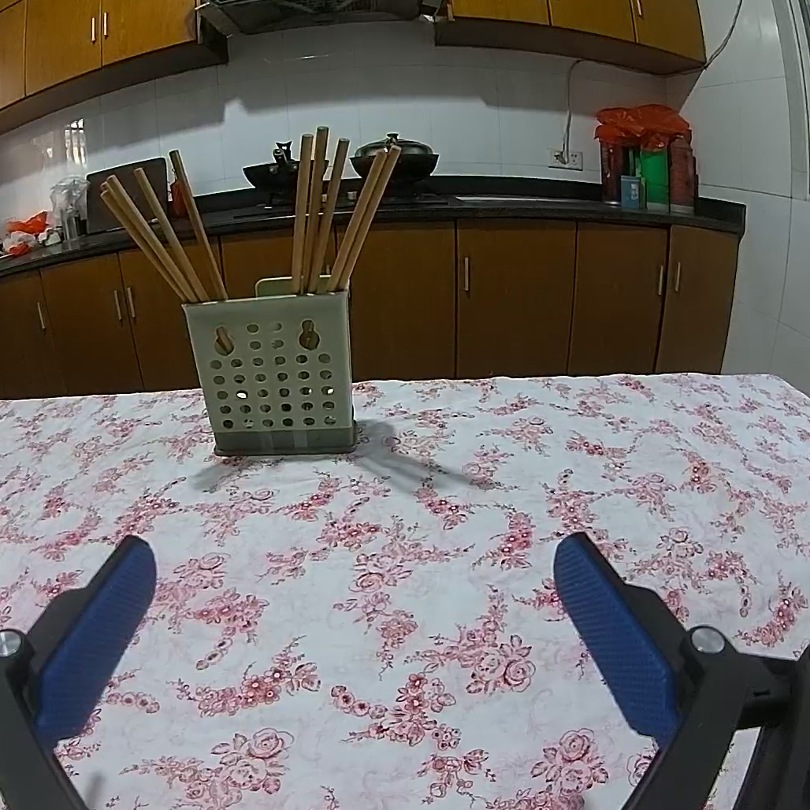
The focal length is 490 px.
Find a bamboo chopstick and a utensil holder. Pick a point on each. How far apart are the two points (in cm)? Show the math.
Bamboo chopstick: pixel (321, 282), depth ≈ 36.7 cm
Utensil holder: pixel (273, 357), depth ≈ 38.7 cm
Difference in the image plane ≈ 6.9 cm
Depth difference = 38.7 - 36.7 = 2.0 cm
Straight-line distance = sqrt(difference in the image plane^2 + depth difference^2) = sqrt(6.9^2 + 2.0^2) = 7.2 cm
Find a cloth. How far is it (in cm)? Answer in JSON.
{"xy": [357, 705], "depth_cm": 20.7}
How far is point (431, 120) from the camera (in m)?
1.770
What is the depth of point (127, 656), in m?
0.230
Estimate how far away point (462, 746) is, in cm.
18.2
